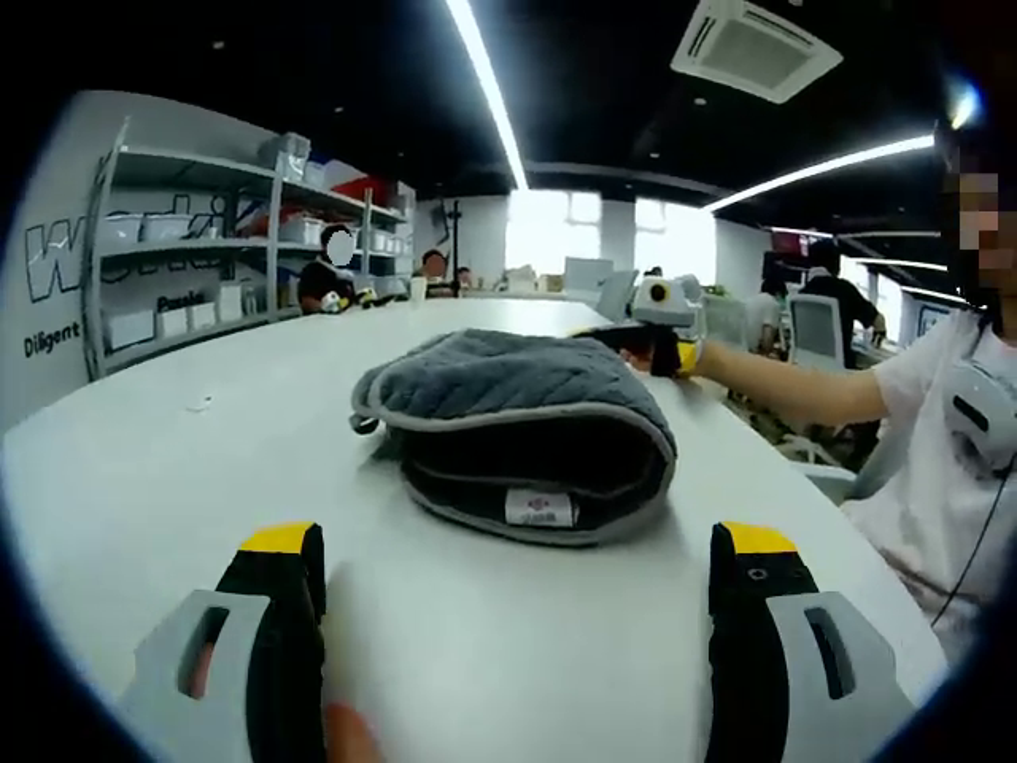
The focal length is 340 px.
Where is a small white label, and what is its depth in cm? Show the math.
Position in the image: (528, 507)
Edges: (505, 506), (572, 510)
Size in pixels = √((572 − 505)² + (510 − 506)²) = 67 px
Actual size ≈ 3.1 cm
Distance = focal length × actual size ÷ size in pixels = 340 × 3.1 ÷ 67 = 15.7 cm
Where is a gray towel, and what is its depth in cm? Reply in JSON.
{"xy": [499, 417], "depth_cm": 14.2}
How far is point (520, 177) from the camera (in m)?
4.31
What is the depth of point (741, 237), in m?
5.18
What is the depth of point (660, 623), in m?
0.10
